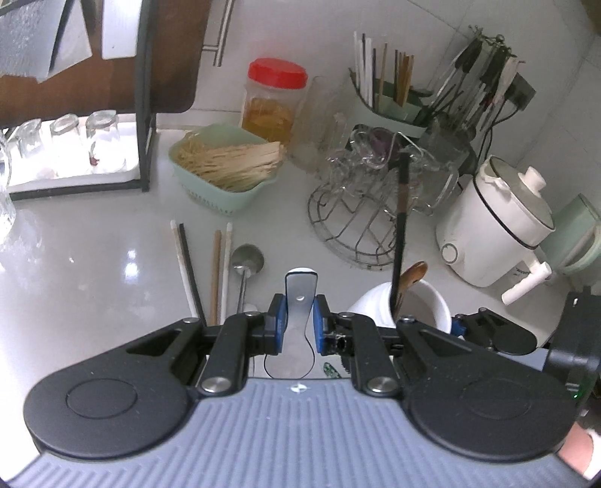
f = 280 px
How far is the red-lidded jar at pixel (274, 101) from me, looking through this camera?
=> 38.9 centimeters
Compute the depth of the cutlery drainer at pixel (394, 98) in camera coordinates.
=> 45.5 centimeters
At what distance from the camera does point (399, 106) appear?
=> 44.8 centimeters
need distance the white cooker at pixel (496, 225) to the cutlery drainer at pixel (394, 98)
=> 28.8 centimeters
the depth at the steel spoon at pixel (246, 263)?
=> 33.4 centimeters
